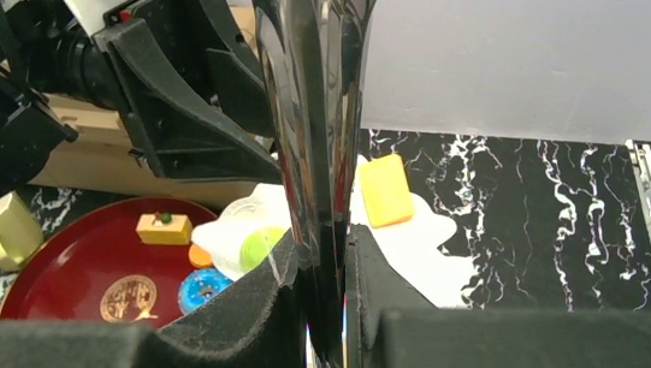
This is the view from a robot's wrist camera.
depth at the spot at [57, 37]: 12.7 inches
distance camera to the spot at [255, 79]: 12.7 inches
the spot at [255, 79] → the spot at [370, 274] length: 9.5 inches
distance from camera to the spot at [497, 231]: 27.0 inches
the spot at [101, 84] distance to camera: 12.4 inches
